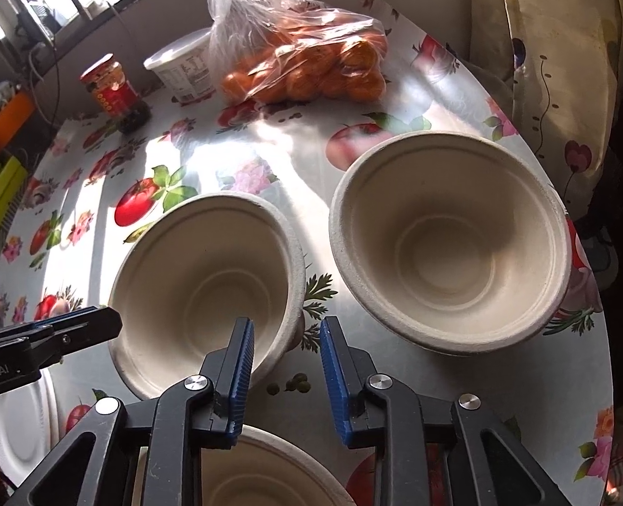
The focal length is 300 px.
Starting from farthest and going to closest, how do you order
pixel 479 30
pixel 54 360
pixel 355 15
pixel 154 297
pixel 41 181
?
1. pixel 41 181
2. pixel 479 30
3. pixel 355 15
4. pixel 154 297
5. pixel 54 360

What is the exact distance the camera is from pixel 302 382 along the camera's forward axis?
160mm

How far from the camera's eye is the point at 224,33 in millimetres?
264

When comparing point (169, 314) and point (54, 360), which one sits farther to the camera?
point (169, 314)

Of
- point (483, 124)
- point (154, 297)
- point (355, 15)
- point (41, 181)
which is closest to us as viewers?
point (154, 297)

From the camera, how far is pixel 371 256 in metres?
0.158

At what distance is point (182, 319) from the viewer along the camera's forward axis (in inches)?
7.53

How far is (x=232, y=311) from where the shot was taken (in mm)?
189

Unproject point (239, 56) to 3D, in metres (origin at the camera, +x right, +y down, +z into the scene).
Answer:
(-0.080, -0.231, 0.285)

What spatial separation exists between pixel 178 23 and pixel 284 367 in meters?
0.616

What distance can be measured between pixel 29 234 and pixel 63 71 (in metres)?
0.419

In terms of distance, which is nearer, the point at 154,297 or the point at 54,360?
the point at 54,360

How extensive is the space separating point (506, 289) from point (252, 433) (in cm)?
15.2

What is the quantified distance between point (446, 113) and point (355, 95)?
92 mm

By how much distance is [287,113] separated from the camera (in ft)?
0.969

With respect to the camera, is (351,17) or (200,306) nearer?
(200,306)

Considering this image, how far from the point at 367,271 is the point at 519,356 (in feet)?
0.358

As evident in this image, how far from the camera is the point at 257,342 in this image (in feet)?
0.565

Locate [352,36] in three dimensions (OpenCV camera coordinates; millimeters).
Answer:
(48, -222, 244)

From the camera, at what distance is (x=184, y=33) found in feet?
1.393

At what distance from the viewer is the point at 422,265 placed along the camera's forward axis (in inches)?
6.89

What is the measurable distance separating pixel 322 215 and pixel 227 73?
0.237 m

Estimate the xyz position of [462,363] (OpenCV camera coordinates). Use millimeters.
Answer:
(86, 62, 144)
